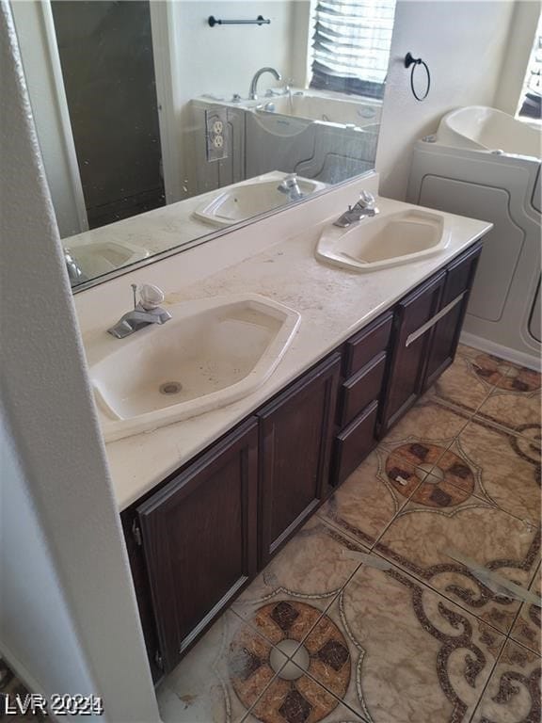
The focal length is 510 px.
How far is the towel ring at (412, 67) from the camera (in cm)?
225.0
